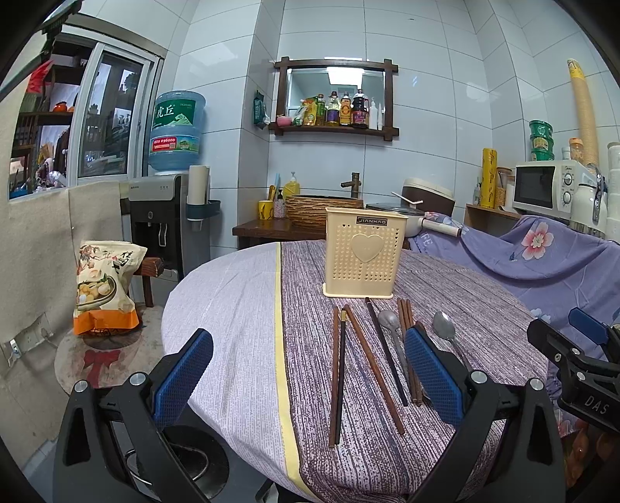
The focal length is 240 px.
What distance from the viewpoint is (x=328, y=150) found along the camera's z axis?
131.7cm

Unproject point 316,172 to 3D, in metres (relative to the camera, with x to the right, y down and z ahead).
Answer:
(0.038, -0.528, 1.368)

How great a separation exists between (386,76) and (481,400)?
5.279 ft

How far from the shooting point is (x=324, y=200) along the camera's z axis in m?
0.988

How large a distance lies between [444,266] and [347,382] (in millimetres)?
547

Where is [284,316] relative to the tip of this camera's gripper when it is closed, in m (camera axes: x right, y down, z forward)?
(-0.038, 0.051, 0.222)

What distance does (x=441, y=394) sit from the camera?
6.8cm

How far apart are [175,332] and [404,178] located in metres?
1.390

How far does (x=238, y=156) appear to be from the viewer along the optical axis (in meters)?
1.016

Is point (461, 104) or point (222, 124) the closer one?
point (222, 124)

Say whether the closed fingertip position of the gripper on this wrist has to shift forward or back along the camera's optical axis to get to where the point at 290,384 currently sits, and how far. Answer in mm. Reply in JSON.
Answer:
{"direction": "forward", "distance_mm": 90}

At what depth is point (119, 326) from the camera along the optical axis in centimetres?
37.1

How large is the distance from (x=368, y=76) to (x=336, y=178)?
28.89 inches

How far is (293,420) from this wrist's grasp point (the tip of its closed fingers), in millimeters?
117

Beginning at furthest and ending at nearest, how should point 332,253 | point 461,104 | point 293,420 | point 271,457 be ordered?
point 461,104, point 332,253, point 293,420, point 271,457

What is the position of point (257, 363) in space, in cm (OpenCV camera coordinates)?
(-5.9, 11.8, 24.8)

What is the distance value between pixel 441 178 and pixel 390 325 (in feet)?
4.257

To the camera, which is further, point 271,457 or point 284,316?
point 284,316

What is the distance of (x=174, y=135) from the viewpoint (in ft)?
2.642

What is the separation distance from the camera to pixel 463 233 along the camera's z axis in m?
0.852

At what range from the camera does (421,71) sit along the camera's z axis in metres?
1.041

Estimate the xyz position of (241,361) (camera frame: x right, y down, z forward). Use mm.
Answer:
(-78, 117, 247)

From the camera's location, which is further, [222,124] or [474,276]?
[222,124]

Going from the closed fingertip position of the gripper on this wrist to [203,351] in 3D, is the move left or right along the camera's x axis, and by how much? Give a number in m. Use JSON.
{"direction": "left", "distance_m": 0.048}

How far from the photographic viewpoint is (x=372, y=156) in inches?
50.58

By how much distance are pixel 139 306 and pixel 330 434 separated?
0.587 metres

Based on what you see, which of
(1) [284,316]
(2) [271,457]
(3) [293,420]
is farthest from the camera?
(1) [284,316]
